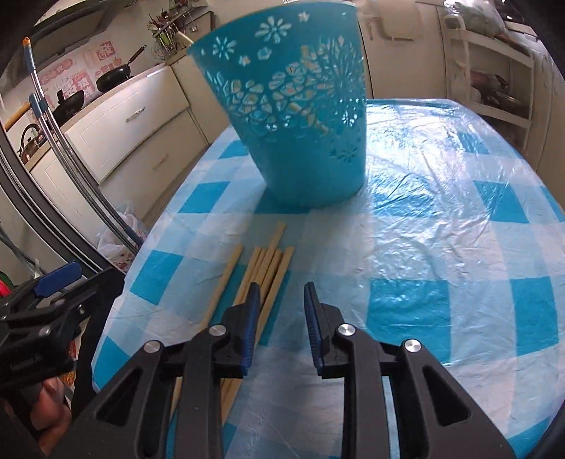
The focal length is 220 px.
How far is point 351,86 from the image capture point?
11.3cm

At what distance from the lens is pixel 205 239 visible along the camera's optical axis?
0.20m

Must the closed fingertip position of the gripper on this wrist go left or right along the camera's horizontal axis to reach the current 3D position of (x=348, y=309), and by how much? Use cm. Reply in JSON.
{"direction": "right", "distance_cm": 3.9}

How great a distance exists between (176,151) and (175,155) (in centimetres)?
2.4

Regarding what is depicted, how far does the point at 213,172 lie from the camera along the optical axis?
28.8 cm

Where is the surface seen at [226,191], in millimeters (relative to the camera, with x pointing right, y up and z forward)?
(-65, 52, 246)

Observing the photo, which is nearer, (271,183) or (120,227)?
(271,183)

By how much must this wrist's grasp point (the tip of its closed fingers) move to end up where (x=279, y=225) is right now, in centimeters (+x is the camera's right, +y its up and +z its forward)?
(-0.3, 4.6, 5.4)

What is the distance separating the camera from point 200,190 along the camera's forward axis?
26.6 cm

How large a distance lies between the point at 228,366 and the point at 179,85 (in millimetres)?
1504

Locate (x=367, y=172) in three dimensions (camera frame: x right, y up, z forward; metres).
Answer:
(0.085, 0.064, 0.199)

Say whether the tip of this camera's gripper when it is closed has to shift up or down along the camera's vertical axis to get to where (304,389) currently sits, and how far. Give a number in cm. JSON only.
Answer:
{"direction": "down", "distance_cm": 4.7}

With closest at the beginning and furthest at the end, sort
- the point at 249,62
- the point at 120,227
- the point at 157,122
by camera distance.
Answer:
the point at 249,62 → the point at 120,227 → the point at 157,122

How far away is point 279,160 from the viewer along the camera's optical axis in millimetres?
153

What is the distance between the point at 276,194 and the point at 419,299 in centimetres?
14.7

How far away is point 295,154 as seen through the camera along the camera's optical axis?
144 millimetres

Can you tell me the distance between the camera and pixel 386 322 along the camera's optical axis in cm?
10.9

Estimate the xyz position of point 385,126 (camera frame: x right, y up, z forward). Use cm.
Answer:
(14.2, 15.3, 24.8)

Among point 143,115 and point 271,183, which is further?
point 143,115

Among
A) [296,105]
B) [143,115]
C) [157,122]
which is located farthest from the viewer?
[157,122]

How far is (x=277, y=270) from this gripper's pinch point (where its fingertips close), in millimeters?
31

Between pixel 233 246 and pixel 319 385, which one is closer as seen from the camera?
pixel 319 385

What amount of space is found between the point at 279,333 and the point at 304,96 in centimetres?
14.4

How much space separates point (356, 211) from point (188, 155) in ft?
4.53

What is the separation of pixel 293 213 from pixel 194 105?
1377 millimetres

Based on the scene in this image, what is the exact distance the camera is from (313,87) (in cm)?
10.5

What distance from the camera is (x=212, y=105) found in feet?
3.63
